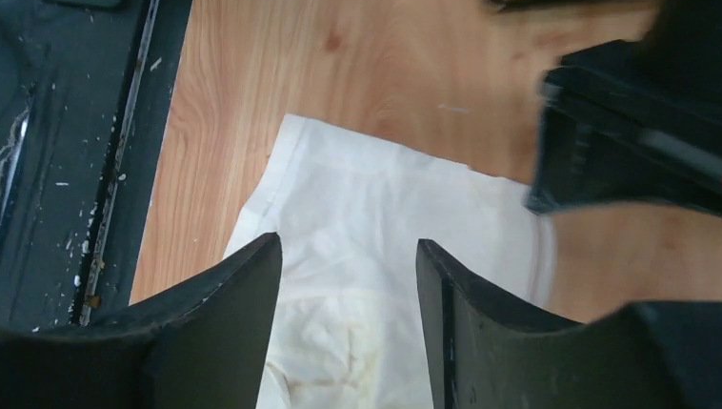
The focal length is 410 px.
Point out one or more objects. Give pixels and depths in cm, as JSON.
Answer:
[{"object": "underwear", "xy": [373, 199], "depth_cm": 29.3}]

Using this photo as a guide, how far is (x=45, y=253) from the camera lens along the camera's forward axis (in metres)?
0.29

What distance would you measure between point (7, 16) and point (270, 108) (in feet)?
0.71

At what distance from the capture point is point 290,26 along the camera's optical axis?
0.31 meters

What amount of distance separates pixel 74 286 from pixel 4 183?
0.09 meters

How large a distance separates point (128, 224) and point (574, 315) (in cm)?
33.2

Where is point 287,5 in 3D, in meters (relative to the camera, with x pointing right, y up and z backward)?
(-0.058, 0.156, -0.316)

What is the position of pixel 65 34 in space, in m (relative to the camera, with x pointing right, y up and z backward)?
(-0.228, 0.131, -0.311)

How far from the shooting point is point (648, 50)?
0.479ft

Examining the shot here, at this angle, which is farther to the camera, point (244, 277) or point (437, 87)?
point (437, 87)

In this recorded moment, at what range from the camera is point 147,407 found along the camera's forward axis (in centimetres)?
6.2

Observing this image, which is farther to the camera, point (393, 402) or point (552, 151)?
point (393, 402)

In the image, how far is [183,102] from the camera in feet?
1.00

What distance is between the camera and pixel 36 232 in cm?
29.2

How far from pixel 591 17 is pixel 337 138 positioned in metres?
0.22

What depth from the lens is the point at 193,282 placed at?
0.10 m

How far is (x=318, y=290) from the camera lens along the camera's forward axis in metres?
0.28
